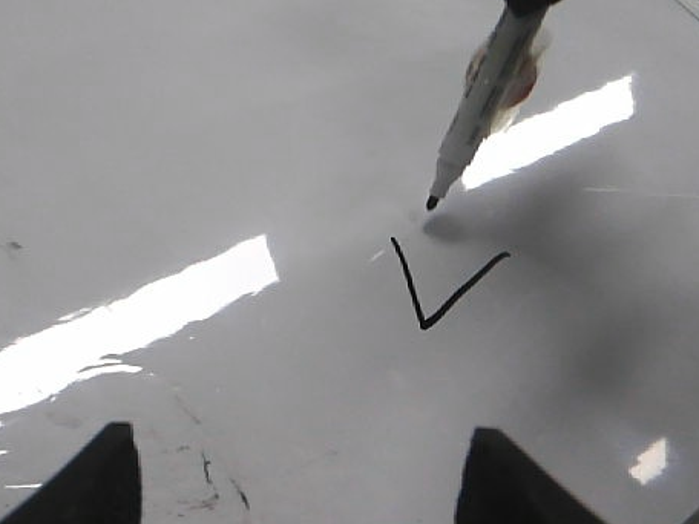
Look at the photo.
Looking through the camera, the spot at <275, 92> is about 371 mm away.
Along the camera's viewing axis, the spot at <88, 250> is 287 mm out.
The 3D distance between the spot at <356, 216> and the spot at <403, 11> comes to 164 mm.
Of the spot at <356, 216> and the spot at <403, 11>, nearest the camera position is the spot at <356, 216>.
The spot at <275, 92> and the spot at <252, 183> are 62 mm apart.
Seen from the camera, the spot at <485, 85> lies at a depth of 311 mm.
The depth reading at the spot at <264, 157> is 345 mm.
